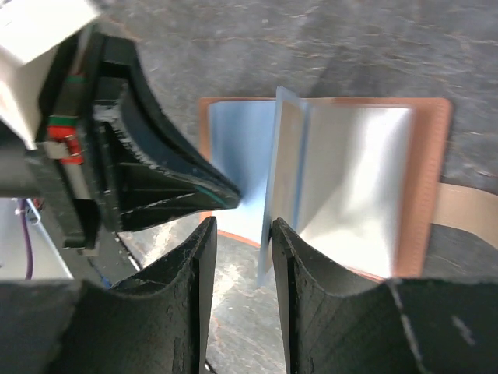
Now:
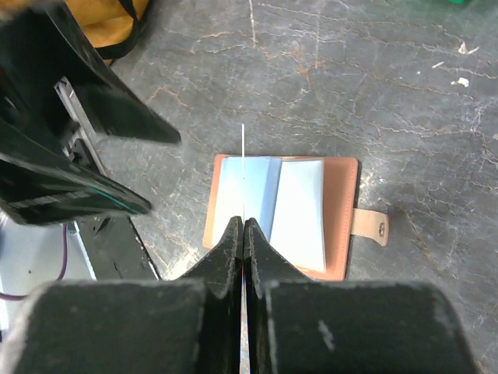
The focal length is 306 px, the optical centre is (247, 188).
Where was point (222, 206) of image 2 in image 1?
hidden
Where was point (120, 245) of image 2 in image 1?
hidden
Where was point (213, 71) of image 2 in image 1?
out of view
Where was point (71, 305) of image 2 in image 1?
on the gripper
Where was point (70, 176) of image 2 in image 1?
moved
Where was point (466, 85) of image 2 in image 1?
out of view
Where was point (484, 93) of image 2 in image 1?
out of view
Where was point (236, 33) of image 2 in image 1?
out of view
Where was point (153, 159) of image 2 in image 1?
hidden
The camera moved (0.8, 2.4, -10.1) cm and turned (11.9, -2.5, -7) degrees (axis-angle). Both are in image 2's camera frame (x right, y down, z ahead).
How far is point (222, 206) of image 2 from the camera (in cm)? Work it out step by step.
Match in image 1: hidden, so can't triangulate
Estimated depth ≈ 32.7 cm
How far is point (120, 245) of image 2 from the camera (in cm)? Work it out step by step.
Match in image 1: hidden, so can't triangulate
Estimated depth ≈ 44.7 cm
